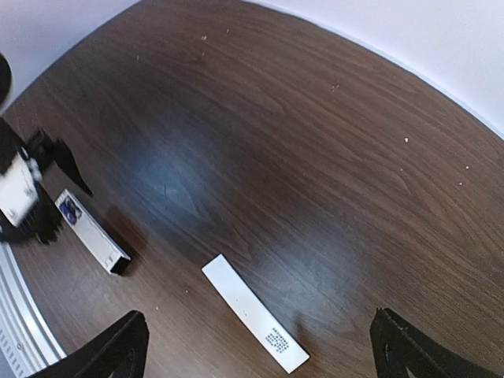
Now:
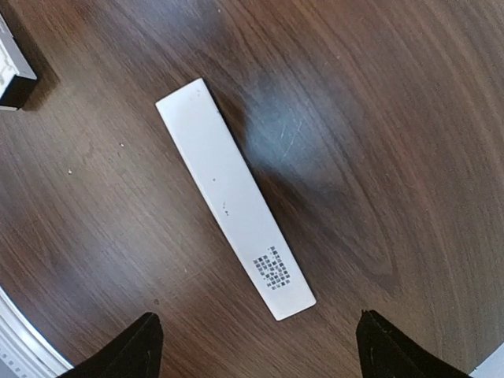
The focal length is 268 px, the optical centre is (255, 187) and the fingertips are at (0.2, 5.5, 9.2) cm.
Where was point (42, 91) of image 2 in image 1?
[133, 266]
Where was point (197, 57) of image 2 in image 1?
[217, 244]
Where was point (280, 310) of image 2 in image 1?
[289, 365]
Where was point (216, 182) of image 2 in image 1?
[238, 301]
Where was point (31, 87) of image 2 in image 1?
[127, 263]
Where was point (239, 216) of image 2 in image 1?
[252, 315]
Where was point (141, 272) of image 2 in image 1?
[202, 357]
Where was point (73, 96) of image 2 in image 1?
[154, 268]
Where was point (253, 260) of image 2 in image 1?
[265, 337]
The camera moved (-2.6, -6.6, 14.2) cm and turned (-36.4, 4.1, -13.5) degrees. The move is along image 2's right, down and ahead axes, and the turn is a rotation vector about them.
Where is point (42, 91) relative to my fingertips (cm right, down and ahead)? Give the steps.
Same point in image 1: (133, 266)
Lens distortion: too large to triangulate
Depth by eye ≈ 12.8 cm
Right of the camera ≈ -14.0 cm
Down from the camera ≈ -6.3 cm
From the fingertips = (right, down, depth) − fingertips = (-14.0, -6.3, 12.8) − (0.2, 5.5, 9.2) = (-14.2, -11.8, 3.6) cm
Between the fingers? no
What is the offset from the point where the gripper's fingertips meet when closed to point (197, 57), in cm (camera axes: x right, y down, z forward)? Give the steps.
Same point in image 1: (217, 244)
Lens distortion: too large to triangulate
Depth by eye ≈ 13.1 cm
Right of the camera ≈ -3.2 cm
Down from the camera ≈ -7.1 cm
From the fingertips = (right, down, depth) − fingertips = (-3.2, -7.1, 13.1) − (0.2, 5.5, 9.2) = (-3.4, -12.6, 3.9) cm
Between the fingers? no
